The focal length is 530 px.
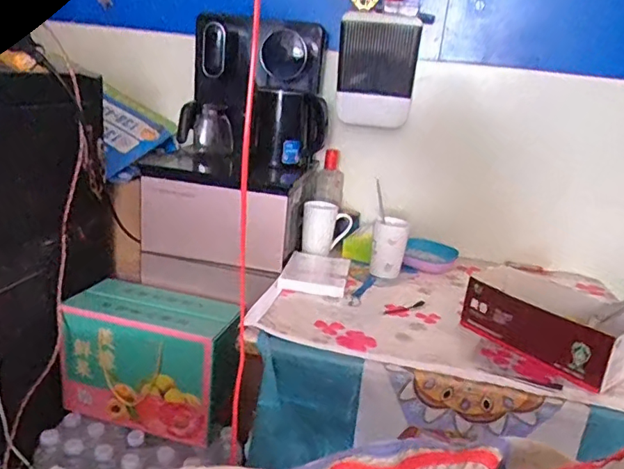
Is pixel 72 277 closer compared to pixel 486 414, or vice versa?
pixel 486 414

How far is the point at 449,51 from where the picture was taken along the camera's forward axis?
1.13 meters

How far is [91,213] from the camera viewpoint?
1.05 m

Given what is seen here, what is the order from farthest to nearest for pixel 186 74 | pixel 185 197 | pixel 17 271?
pixel 186 74 > pixel 185 197 > pixel 17 271

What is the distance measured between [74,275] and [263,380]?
47.3 centimetres

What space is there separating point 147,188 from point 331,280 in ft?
1.33

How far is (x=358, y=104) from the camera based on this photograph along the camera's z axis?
1155mm

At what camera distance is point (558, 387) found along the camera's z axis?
76.5cm

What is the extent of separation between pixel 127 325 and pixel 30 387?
7.90 inches

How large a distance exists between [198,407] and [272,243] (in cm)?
34.0

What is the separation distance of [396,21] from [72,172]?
0.67 m

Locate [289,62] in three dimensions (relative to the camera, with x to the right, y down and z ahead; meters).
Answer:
(-0.051, -0.384, 1.193)

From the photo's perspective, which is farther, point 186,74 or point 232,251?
point 186,74

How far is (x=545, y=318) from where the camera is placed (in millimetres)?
804

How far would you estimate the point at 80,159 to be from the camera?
0.99 meters

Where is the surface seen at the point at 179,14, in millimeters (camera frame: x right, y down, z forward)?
(-298, -492, 1198)

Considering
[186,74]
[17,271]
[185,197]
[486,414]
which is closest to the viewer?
[486,414]

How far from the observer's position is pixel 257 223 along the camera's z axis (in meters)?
1.03

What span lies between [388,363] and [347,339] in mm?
80

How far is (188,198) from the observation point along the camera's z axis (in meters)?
1.03

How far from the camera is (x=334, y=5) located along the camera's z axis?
105.3cm

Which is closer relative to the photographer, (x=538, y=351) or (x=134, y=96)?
(x=538, y=351)

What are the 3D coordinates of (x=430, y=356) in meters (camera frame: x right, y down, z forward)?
(0.186, 0.191, 0.822)
